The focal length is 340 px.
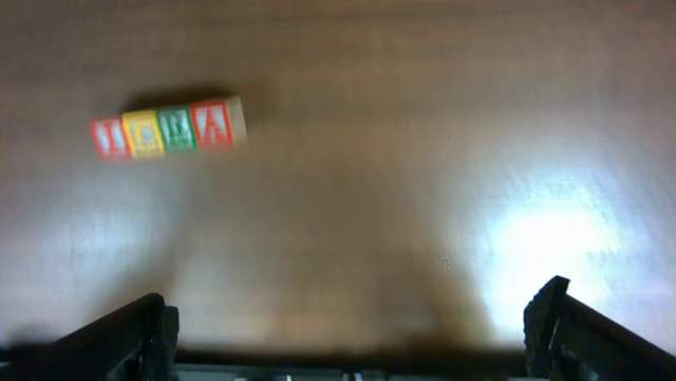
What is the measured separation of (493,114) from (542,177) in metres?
0.067

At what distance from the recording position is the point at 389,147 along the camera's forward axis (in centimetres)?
28.2

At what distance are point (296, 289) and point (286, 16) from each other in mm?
249

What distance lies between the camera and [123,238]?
0.352 meters

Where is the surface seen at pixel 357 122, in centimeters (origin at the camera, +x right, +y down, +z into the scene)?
(1.8, -5.5, 27.8)

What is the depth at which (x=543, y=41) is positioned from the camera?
24.0cm

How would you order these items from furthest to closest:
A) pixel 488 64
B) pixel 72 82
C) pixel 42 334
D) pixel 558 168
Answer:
pixel 42 334, pixel 72 82, pixel 558 168, pixel 488 64

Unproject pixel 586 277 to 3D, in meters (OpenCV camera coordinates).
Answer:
(0.226, 0.079, 0.305)

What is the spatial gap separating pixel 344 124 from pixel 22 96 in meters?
0.292

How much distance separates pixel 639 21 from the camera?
0.230 metres

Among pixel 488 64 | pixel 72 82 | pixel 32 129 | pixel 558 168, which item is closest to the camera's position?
pixel 488 64

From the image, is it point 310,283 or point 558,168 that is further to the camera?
point 310,283

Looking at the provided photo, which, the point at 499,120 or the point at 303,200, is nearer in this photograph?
the point at 499,120

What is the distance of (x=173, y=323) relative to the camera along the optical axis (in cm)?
9.5

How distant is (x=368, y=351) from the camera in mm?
369

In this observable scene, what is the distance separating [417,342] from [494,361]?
8.2 cm

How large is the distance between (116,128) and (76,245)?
171mm

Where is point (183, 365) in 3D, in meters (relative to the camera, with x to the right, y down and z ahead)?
(-0.183, 0.211, 0.409)

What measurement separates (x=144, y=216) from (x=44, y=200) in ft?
0.353

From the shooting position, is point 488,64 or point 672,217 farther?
point 672,217

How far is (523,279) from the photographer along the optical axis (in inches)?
12.33

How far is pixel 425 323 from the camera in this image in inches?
13.60

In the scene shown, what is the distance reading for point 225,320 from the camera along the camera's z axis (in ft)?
1.236
